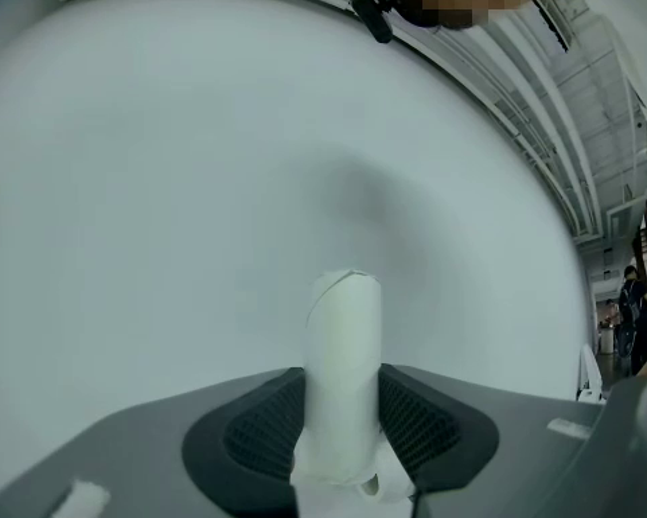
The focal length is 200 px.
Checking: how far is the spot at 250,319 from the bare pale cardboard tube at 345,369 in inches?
6.2 in
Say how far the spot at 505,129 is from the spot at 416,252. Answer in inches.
58.4 in
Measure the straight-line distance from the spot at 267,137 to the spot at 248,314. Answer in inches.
11.0 in
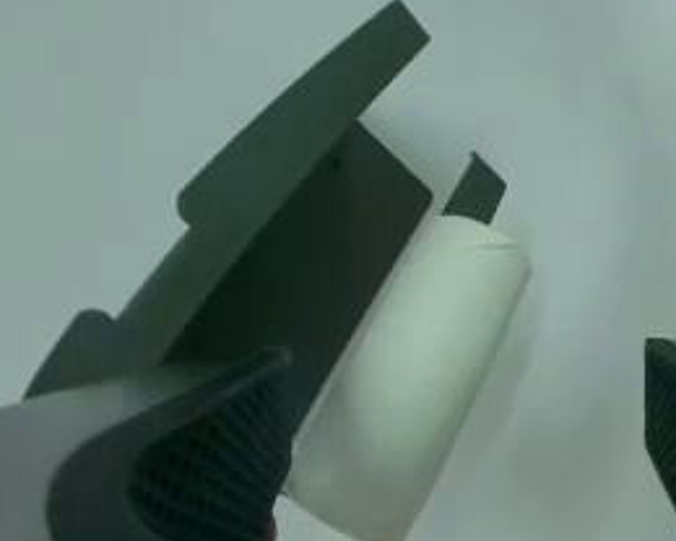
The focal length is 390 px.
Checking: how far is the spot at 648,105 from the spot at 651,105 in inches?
0.4 in
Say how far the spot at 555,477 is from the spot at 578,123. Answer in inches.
11.9 in
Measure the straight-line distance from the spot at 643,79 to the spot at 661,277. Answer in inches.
10.8 in
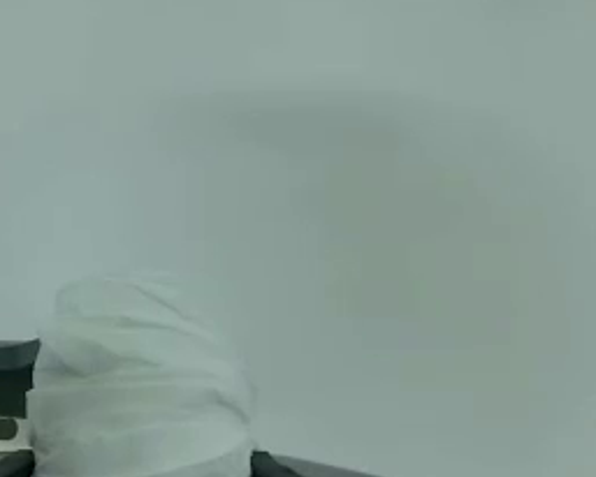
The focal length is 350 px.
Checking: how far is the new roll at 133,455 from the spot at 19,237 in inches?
12.5 in
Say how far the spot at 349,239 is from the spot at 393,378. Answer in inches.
5.6 in
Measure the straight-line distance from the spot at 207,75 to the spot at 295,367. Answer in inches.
12.3 in
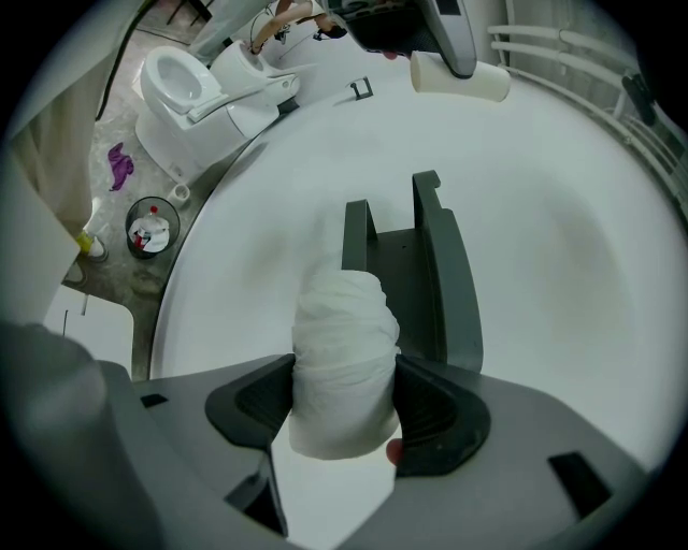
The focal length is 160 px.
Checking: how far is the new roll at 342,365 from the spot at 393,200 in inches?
9.7 in
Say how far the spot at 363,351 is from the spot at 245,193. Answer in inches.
24.9 in
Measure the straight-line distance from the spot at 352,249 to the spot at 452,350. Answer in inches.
4.0 in
